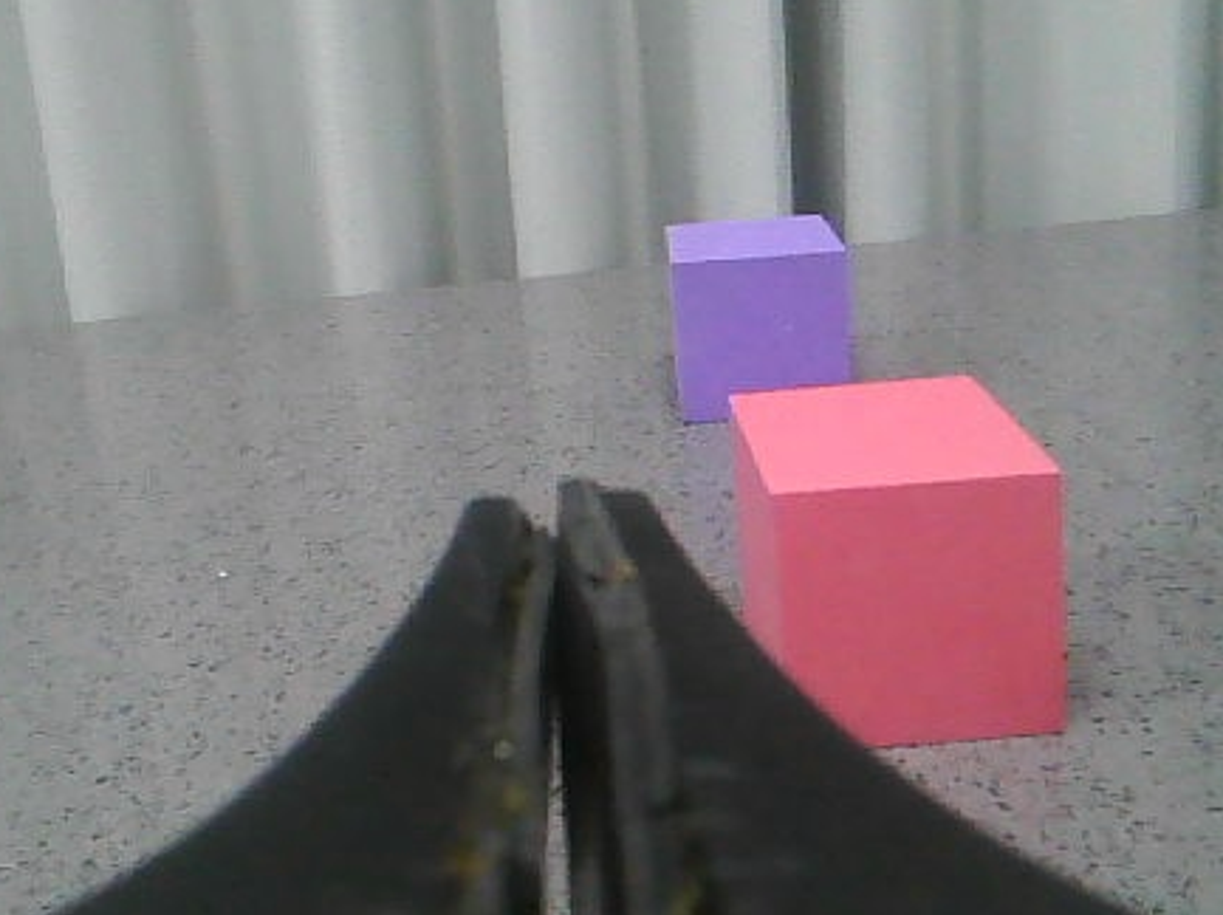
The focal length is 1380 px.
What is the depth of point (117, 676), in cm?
35.6
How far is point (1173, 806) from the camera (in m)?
0.272
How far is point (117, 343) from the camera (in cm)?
67.1
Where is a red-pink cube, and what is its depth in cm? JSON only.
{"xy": [896, 501], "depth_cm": 28.4}
